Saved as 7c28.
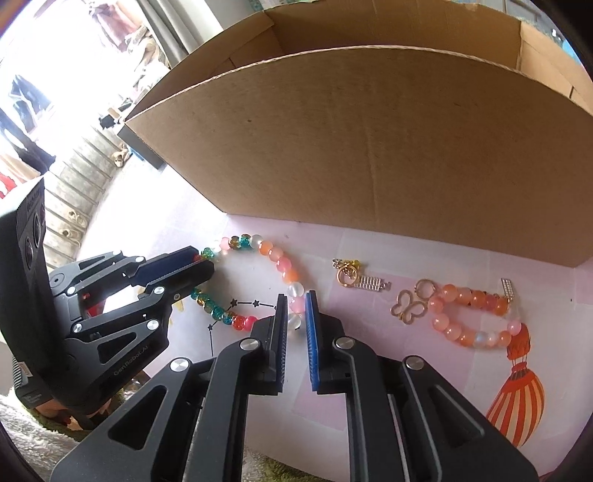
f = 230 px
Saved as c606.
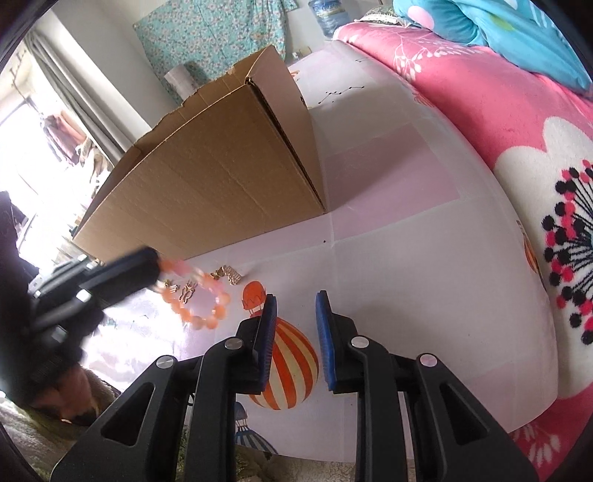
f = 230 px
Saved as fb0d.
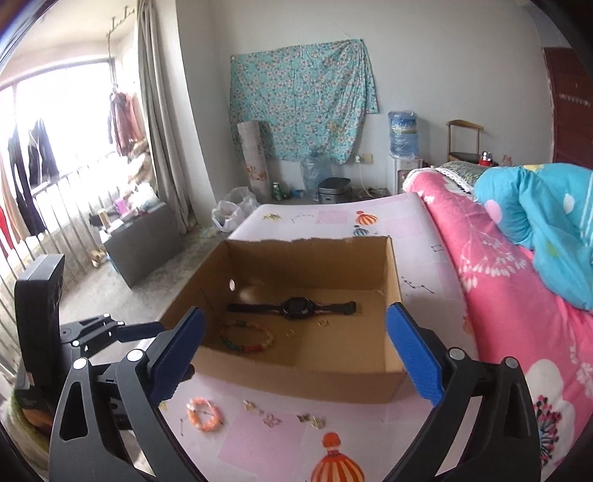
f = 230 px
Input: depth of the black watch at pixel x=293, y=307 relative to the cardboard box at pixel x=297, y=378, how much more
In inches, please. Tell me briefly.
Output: Just about 6.8 inches.
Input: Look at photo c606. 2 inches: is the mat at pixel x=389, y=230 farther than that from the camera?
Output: Yep
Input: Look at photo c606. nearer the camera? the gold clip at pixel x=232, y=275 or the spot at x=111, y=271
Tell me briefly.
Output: That's the spot at x=111, y=271.
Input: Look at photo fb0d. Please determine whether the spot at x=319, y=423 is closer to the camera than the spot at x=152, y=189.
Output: Yep
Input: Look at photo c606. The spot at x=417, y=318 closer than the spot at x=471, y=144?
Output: Yep
